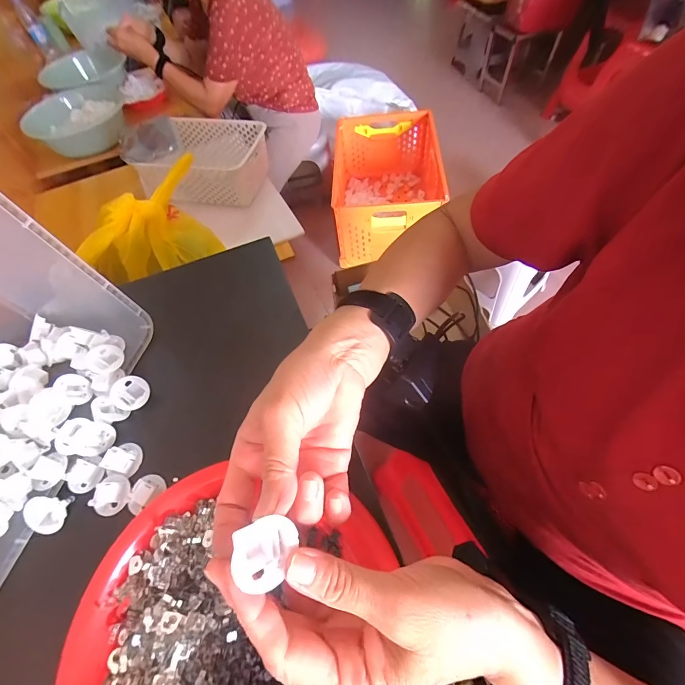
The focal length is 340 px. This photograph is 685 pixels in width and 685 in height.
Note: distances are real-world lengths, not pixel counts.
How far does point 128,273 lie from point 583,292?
736 millimetres

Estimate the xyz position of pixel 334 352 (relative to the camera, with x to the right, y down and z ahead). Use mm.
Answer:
(-6, 7, 231)

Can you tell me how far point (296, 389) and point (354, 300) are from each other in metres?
0.098

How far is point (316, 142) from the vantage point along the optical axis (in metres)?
1.420

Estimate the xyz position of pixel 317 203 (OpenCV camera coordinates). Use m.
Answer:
(-0.118, -0.647, 1.592)

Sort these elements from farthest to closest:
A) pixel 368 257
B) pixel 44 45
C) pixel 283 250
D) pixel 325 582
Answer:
pixel 44 45
pixel 368 257
pixel 283 250
pixel 325 582

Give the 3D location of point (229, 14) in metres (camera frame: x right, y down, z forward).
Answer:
(-0.321, -0.937, 0.978)

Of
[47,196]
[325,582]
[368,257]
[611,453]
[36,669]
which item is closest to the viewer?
[325,582]

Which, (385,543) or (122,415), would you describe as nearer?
(385,543)

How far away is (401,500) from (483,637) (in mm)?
681

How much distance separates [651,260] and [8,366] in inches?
21.94

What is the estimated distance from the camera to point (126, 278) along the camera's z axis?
67.0 cm

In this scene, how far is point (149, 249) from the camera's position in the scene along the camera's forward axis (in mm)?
671

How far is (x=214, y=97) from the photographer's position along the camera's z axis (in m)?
1.103

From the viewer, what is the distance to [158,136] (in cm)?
88.7

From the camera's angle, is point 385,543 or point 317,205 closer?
point 385,543

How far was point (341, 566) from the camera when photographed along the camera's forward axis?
16.9 centimetres

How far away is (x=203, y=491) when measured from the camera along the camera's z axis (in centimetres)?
28.4

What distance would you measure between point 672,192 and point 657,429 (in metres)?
0.139

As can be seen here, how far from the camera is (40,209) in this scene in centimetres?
94.7

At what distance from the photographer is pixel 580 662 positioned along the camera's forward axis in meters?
0.193

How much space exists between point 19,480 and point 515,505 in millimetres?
475
